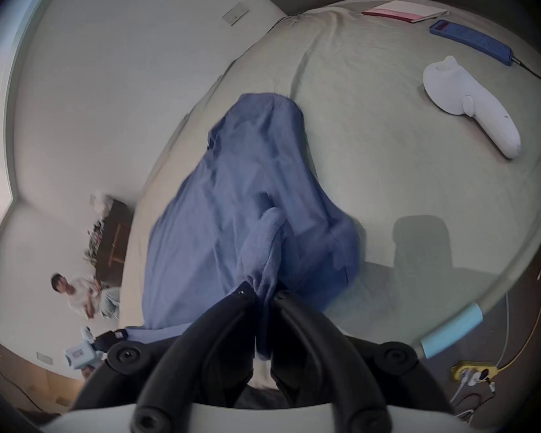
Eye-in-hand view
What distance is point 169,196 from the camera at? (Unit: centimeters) 59.6 cm.
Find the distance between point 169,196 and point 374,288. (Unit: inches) 26.1 in.
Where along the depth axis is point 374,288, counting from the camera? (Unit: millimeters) 130 mm.
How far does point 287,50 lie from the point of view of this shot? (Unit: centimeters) 41.3 cm.
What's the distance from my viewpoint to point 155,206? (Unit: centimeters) 72.4 cm.
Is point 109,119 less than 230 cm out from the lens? Yes.
